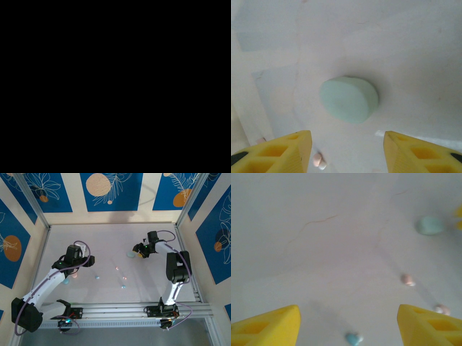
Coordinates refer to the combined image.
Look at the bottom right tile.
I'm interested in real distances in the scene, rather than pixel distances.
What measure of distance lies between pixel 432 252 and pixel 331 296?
0.266m

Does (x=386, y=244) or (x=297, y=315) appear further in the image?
(x=386, y=244)

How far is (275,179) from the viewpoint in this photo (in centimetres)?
30.4

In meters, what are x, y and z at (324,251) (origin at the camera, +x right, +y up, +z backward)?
(-0.045, 0.015, -0.280)

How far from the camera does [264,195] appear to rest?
11.30 inches

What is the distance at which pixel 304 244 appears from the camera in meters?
0.275

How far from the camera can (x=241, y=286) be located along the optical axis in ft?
0.751

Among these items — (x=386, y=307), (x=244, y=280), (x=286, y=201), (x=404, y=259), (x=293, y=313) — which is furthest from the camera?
(x=404, y=259)

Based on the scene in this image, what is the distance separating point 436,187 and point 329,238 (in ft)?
1.244

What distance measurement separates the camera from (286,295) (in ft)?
0.788

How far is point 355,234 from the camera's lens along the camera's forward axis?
308 mm

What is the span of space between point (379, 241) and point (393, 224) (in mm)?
64

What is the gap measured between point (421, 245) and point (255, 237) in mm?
358

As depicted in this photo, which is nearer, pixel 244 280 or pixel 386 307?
pixel 244 280

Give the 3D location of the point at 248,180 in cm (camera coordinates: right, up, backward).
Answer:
(-20.1, 16.1, -28.9)

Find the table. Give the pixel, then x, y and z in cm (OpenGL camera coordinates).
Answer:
[321, 244], at (-5.1, 2.8, -28.3)

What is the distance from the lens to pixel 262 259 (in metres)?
0.249

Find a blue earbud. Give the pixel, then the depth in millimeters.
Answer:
(354, 338), 234 millimeters

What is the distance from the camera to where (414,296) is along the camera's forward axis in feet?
0.969
